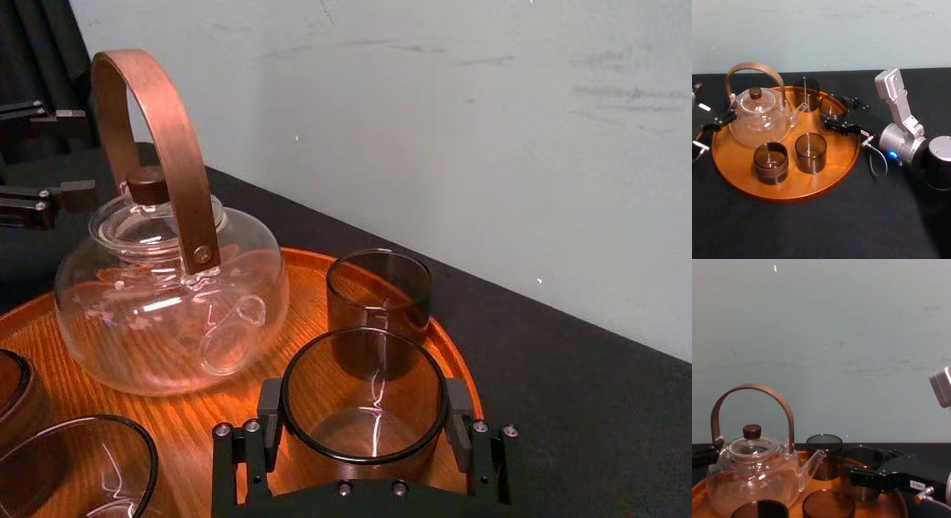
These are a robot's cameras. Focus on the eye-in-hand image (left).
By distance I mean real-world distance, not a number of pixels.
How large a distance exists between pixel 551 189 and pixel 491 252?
79 millimetres

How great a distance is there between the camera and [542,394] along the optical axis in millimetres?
267

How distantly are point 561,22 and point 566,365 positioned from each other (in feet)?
0.75

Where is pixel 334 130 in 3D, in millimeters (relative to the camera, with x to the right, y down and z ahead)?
(-15, -145, 453)

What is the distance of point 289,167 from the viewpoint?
53.1 centimetres

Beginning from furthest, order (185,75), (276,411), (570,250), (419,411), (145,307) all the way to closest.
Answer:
(185,75) → (570,250) → (145,307) → (419,411) → (276,411)

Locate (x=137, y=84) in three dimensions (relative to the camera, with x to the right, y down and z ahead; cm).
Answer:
(-9.7, -8.3, 19.4)

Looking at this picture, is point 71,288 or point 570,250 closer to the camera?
point 71,288

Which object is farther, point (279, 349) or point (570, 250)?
point (570, 250)

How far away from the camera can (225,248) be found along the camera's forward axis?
0.26 metres

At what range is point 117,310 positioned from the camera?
22.9cm

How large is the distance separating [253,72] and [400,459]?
48.5 centimetres

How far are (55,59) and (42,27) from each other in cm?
5.2

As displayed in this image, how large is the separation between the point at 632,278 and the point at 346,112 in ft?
0.97

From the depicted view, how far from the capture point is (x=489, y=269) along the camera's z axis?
38.7 cm

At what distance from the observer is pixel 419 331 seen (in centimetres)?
26.6

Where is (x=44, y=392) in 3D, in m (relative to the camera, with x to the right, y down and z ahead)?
(-0.147, 0.062, 0.205)

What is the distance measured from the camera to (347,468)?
0.496ft

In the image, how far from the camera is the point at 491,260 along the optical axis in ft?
1.25

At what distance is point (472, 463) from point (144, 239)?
20.2 centimetres

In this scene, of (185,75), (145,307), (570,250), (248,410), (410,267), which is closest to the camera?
(145,307)

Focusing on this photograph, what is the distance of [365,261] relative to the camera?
0.29 m
